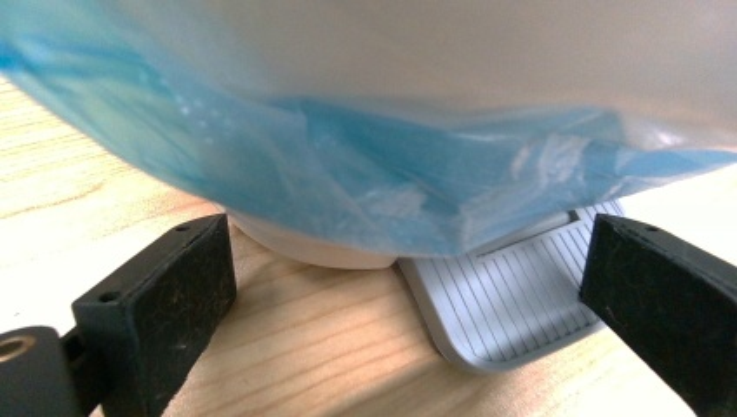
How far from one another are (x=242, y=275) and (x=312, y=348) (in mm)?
26

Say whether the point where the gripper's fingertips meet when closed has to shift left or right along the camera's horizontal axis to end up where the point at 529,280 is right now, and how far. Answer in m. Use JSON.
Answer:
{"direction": "right", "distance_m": 0.031}

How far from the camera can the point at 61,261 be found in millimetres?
98

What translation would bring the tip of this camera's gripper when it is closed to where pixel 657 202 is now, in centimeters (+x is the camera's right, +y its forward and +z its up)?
(8.3, 0.7, 1.0)

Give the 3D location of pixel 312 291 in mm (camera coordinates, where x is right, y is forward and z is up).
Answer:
(-14, 90, -20)

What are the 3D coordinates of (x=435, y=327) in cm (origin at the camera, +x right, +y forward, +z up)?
(1.5, 8.8, -2.8)

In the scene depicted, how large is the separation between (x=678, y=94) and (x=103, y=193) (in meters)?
0.212

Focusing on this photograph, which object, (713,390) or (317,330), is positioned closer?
(713,390)

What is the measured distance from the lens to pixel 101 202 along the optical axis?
10.6 cm

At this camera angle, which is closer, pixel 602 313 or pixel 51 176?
pixel 602 313

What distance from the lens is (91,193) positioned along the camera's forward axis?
0.107m

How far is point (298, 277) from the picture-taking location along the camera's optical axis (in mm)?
92

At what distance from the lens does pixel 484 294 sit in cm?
9.1

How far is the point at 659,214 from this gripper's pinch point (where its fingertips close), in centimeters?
8.2

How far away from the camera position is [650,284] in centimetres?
7.4

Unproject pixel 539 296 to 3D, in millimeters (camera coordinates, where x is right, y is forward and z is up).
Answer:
(42, 93, -22)

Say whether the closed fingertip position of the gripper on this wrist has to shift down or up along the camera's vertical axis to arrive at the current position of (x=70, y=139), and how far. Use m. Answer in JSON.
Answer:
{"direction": "up", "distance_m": 0.029}

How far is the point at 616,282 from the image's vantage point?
0.082m

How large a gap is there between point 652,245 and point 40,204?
15.1cm

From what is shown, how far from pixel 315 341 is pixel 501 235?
55 mm

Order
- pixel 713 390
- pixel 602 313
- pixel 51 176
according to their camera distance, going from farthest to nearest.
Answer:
pixel 51 176 → pixel 602 313 → pixel 713 390

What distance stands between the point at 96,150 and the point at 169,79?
0.042 metres

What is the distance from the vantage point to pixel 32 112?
0.118 meters

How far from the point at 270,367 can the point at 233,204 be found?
1.64 inches

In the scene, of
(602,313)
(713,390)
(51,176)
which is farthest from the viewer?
(51,176)

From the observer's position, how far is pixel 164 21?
0.098 m
